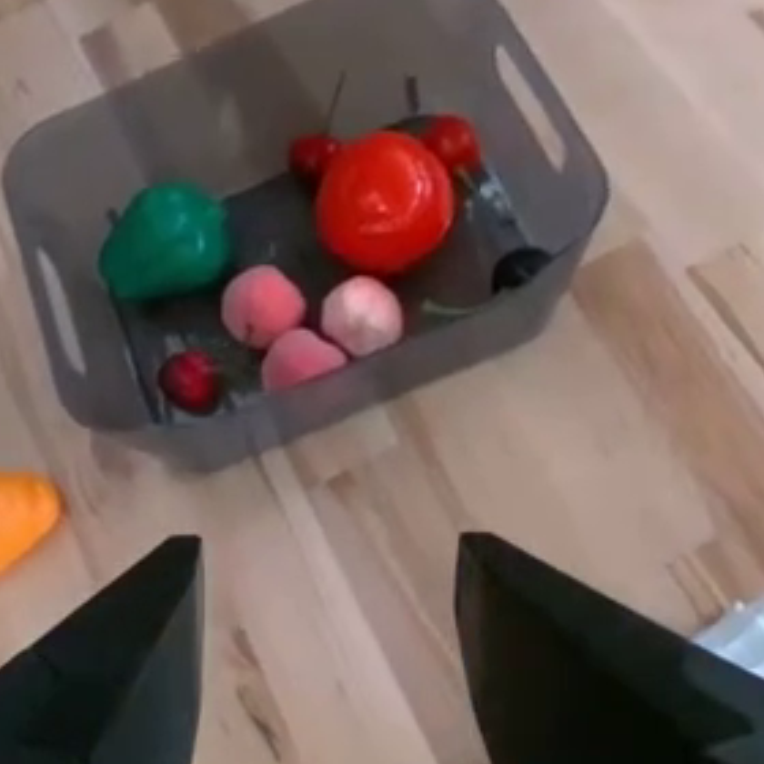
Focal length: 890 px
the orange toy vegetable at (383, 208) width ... 53 millimeters.
